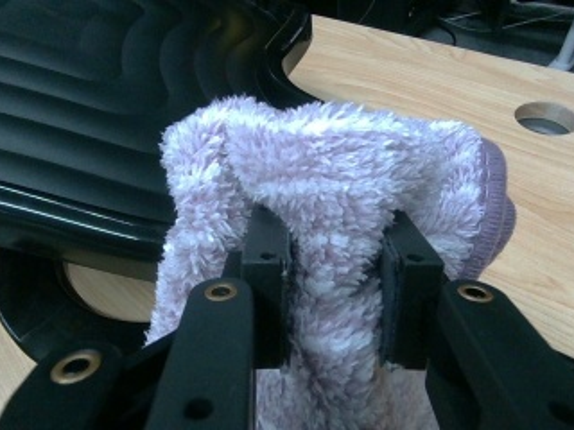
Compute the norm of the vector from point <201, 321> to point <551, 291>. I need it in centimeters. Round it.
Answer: 24
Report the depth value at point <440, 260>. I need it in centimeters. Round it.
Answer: 8
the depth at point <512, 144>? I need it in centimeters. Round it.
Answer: 32
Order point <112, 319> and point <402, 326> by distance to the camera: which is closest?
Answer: point <402, 326>
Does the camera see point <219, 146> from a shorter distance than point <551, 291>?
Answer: yep
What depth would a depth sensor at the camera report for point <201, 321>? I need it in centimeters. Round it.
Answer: 6
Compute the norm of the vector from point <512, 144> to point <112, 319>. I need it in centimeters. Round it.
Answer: 33
